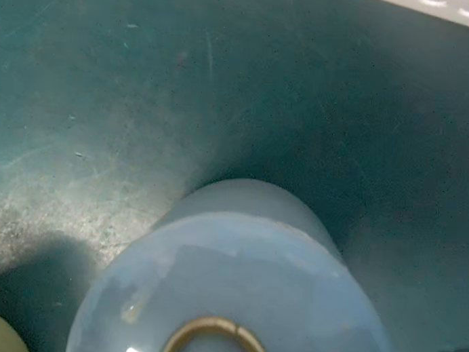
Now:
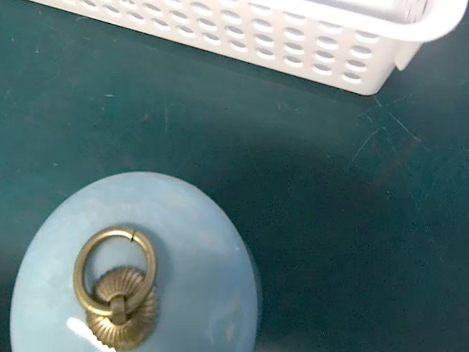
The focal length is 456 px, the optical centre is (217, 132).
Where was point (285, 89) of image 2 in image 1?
[368, 17]
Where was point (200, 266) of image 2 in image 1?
out of view
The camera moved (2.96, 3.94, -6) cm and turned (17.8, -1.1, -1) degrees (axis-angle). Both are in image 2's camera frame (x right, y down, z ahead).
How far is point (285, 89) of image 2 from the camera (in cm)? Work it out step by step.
Match in image 1: (368, 17)
Lens distortion: small, but non-square pixels can throw off triangulation
Depth by eye ≈ 25.6 cm
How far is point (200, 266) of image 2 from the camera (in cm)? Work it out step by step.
Match in image 1: out of view, so can't triangulate
Depth by eye ≈ 14.7 cm
